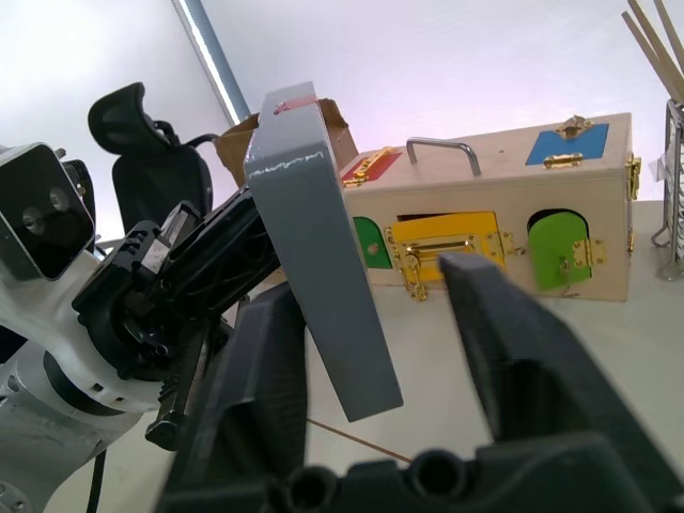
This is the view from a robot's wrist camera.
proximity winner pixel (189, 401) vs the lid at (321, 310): The lid at (321, 310)
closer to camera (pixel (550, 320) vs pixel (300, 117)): Pixel (550, 320)
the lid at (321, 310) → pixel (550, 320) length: 0.046 metres
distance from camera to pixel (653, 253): 0.436 metres
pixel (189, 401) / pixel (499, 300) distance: 0.095 metres
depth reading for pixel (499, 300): 0.078 metres
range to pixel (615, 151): 0.336 metres
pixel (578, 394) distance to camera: 0.066 metres
